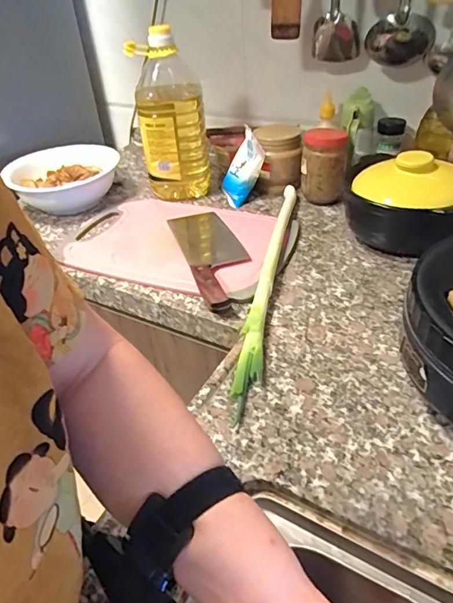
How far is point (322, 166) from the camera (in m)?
0.841
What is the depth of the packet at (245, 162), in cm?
95.6
